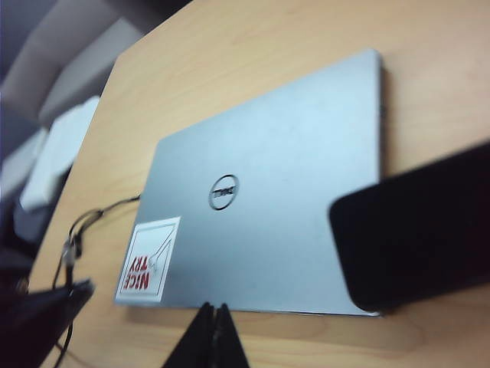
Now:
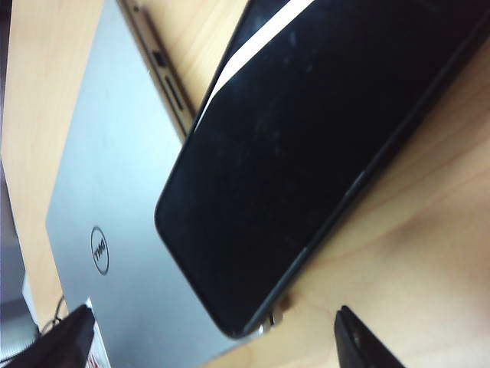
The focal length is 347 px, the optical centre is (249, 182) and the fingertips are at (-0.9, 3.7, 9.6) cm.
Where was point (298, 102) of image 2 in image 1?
out of view
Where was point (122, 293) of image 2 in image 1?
[229, 231]
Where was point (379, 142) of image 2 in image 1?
out of view
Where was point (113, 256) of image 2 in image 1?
[239, 203]
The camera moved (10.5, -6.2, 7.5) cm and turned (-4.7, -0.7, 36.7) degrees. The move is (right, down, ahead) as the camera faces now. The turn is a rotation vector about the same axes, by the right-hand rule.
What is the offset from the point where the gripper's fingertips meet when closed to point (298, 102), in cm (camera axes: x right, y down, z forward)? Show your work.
Same point in image 1: out of view, so can't triangulate
Estimated depth: about 13.0 cm
Right of the camera = (x - centre x) * depth / focal length = (298 - 249) * 13.0 / 347 = 1.8 cm
Down from the camera = (y - centre y) * depth / focal length = (102 - 182) * 13.0 / 347 = -3.0 cm
Offset = (right, down, depth) - fingertips = (1.8, -3.0, 13.0) - (-0.9, 3.7, 9.6) = (2.7, -6.7, 3.4) cm
Would the fingertips close on that exact spot? no
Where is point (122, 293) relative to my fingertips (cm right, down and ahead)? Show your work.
Same point in image 1: (229, 231)
Lens distortion: small
Corrected for the turn = (229, 231) rotated by (4.7, 0.7, -36.7) degrees = (257, 205)
Disparity in x = 257 - 122 = 135 px
Pixels from centre = 257 - 249 = 8 px
Depth = (focal length * move right - pixels from centre * move ahead) / disparity = (347 * 10.5 - 8 * 7.5) / 135 = (3643.5 - 60) / 135 = 3583.5 / 135 = 26.5 cm
Right of the camera: about -9.6 cm
Down from the camera: about 8.3 cm
Offset = (right, down, depth) - fingertips = (-9.6, 8.3, 26.5) - (-0.9, 3.7, 9.6) = (-8.7, 4.6, 16.9) cm
Would the fingertips close on that exact spot? no
